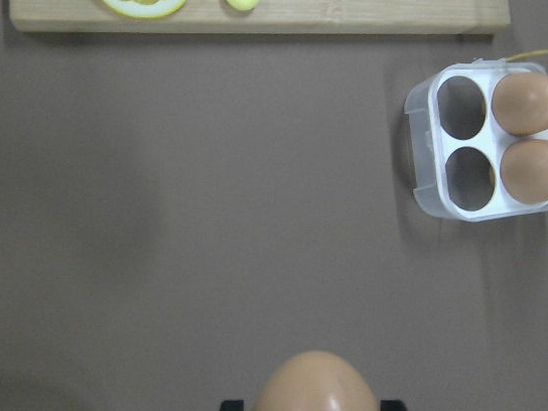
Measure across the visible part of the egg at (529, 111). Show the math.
Physical size: about 4.1 cm
Edge pixels: (529, 73), (529, 134)
Apparent size = 134 - 73 = 61 px
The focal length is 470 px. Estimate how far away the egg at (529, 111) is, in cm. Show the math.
Depth = focal length * physical size / apparent size = 470 * 4.1 / 61 = 31.6 cm
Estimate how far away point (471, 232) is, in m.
0.341
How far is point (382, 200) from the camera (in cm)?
32.2
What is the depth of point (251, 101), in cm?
30.0
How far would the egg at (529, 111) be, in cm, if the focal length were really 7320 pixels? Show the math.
Depth = focal length * physical size / apparent size = 7320 * 4.1 / 61 = 492.0 cm
